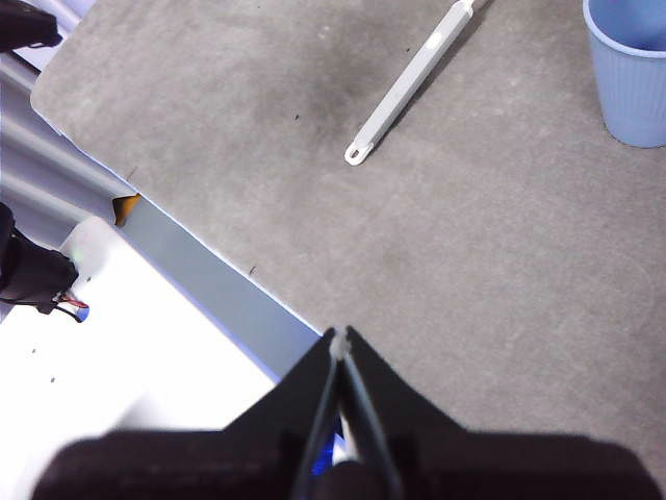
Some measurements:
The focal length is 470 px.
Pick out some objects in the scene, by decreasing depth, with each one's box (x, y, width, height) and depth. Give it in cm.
white utensil handle: [344, 0, 129, 166], 38.8 cm
blue plastic cup: [584, 0, 82, 148], 30.2 cm

